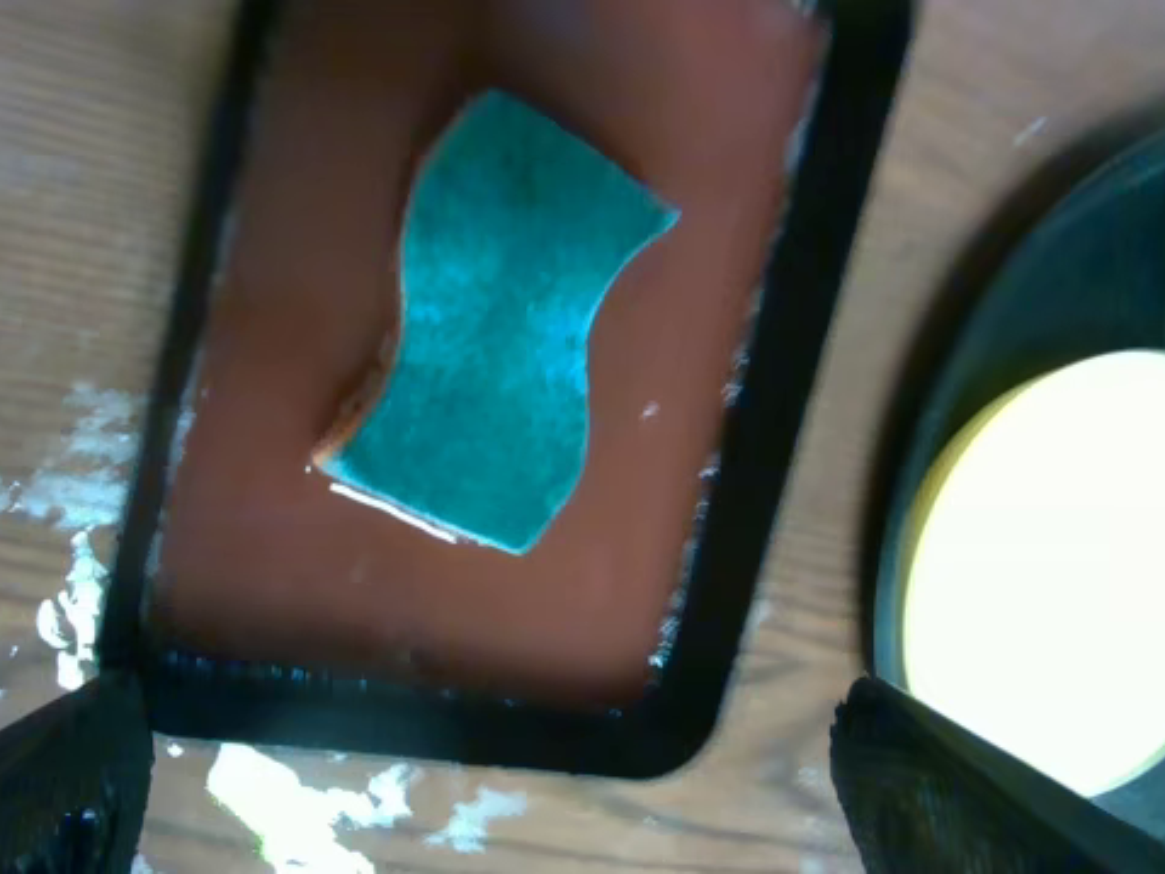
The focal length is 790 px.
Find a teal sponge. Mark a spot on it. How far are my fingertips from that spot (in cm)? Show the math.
Where the fingertips would meet: pixel (486, 717), depth ≈ 9.5 cm
Teal sponge: pixel (532, 217), depth ≈ 22.3 cm
Ahead = object depth - fingertip depth = 22.3 - 9.5 = 12.8 cm
Right of the fingertips ≈ 1.2 cm
Down from the fingertips ≈ -9.6 cm
Total distance = sqrt(ahead^2 + right^2 + down^2) = sqrt(12.8^2 + 1.2^2 + (-9.6)^2) = 16.0 cm
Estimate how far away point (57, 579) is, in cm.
22.6
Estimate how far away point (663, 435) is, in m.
0.271
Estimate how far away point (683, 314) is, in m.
0.267
